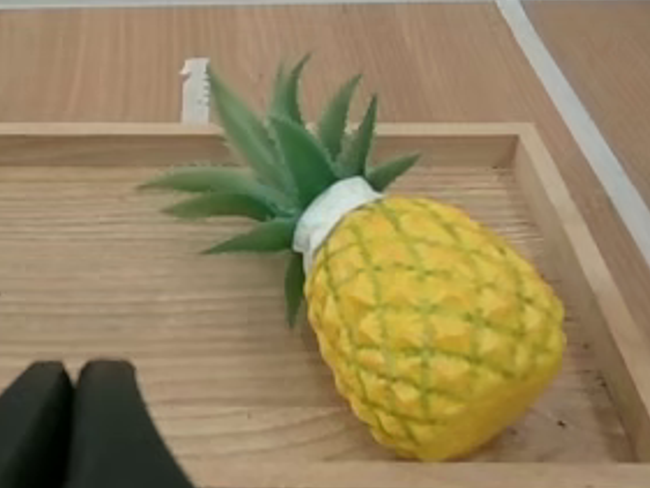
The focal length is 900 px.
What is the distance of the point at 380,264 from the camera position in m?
0.230

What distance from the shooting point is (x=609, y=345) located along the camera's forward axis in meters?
0.274

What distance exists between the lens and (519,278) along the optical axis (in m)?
0.229

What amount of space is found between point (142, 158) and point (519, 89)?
17.9cm

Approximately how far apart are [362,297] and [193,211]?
3.24 inches

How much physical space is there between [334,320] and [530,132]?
0.148 metres

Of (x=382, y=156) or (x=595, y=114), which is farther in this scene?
(x=595, y=114)

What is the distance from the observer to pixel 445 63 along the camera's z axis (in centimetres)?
42.9

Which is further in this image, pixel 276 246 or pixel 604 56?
pixel 604 56

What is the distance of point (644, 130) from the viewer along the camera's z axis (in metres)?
0.395

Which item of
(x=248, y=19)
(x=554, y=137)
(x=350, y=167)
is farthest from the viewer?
(x=248, y=19)

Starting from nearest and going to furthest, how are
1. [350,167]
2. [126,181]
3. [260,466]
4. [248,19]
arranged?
[260,466] < [350,167] < [126,181] < [248,19]

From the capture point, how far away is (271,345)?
27.8 centimetres

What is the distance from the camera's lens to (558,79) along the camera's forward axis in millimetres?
423

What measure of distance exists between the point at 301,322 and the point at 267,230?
0.039 m

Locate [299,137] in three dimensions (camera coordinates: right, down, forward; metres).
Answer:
(-0.008, -0.032, 0.267)

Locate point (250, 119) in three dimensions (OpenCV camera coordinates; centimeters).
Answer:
(-2.3, -3.9, 28.0)

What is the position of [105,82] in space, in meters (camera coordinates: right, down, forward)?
(-0.101, -0.075, 0.401)

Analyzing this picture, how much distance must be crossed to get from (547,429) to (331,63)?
0.712 feet

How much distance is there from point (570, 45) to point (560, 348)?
0.841 ft

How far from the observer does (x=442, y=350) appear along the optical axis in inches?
8.58

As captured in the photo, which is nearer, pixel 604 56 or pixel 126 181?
pixel 126 181

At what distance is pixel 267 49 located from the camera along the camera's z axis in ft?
1.413
